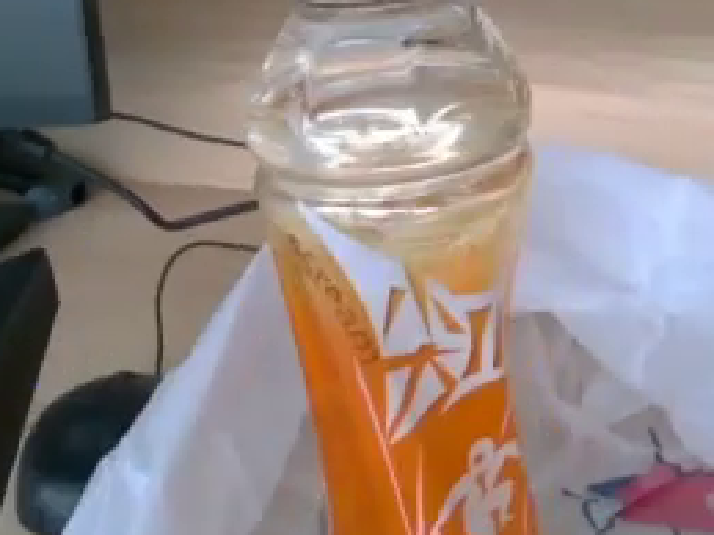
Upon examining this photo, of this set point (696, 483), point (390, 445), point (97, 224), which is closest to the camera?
point (390, 445)

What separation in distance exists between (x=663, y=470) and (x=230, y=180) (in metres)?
0.38

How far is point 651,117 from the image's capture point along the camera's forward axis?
515mm

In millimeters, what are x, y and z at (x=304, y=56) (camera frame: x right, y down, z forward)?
(-11, -43, 188)

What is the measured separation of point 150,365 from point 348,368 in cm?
28.6

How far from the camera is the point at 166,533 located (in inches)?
9.69

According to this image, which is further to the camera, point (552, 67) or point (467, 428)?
point (552, 67)

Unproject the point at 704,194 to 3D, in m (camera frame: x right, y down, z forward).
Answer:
(0.140, -0.029, 0.367)

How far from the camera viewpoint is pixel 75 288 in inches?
21.84

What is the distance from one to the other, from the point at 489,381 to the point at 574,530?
0.472 feet

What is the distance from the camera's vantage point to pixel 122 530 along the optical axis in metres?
0.25

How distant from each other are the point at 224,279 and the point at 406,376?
34.9 centimetres

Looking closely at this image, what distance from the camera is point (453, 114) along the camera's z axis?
0.594 ft

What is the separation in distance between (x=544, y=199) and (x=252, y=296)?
138mm

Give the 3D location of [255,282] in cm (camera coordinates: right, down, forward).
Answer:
(-3.4, 0.5, 30.1)

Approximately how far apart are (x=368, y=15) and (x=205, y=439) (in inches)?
5.62

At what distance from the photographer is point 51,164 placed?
25.88 inches

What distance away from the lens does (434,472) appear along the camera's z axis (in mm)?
218

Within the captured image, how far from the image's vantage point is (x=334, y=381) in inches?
8.34

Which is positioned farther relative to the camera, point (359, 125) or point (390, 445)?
point (390, 445)

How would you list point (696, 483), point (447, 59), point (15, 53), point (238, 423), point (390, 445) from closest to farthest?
point (447, 59) < point (390, 445) < point (238, 423) < point (696, 483) < point (15, 53)

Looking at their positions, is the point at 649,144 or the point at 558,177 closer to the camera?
the point at 558,177

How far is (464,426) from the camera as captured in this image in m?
0.22
